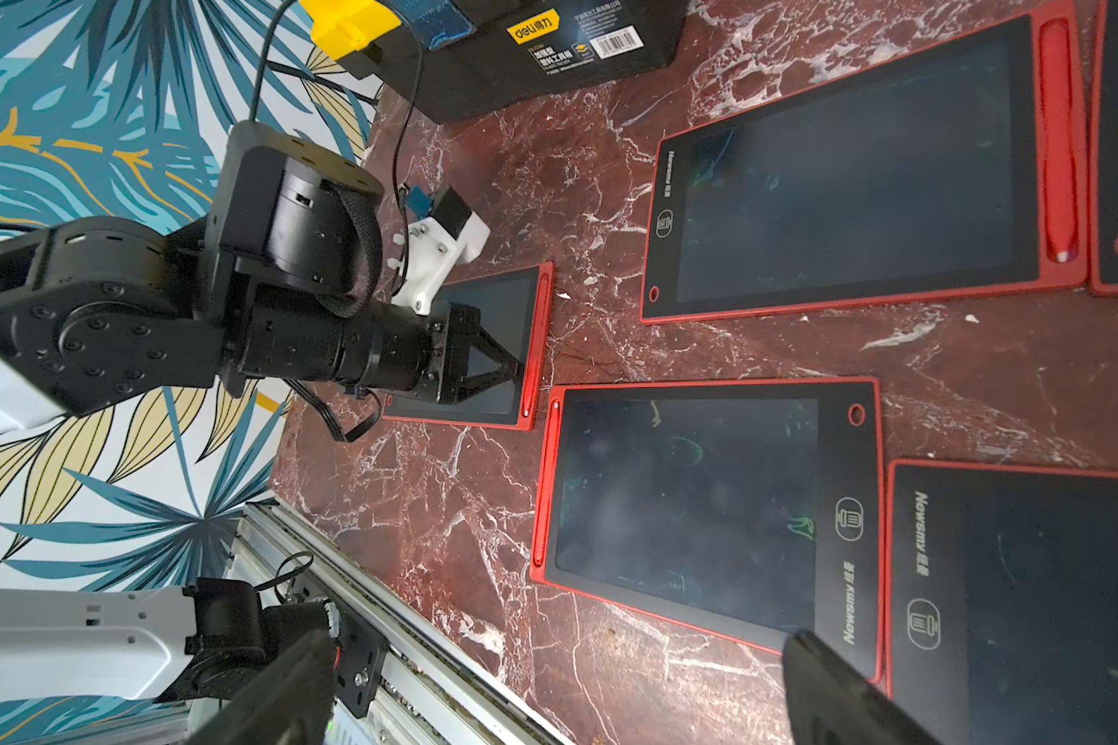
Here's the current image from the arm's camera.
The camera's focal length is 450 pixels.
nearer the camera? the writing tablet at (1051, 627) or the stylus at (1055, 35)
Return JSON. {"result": "writing tablet"}
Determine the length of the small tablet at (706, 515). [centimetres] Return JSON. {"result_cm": 22.3}
